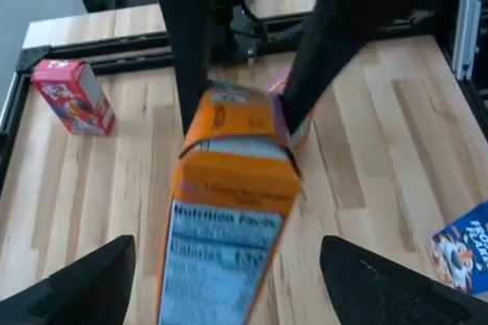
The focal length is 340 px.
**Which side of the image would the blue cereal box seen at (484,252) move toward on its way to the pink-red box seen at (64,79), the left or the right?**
Left

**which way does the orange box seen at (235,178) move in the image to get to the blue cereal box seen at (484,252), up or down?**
Down

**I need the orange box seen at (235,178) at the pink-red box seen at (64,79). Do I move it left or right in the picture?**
Left

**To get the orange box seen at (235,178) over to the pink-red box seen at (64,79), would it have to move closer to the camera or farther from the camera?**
Farther

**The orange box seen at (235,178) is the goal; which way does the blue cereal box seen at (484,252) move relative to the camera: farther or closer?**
Closer

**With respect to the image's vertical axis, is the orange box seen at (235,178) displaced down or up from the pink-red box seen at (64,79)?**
Down

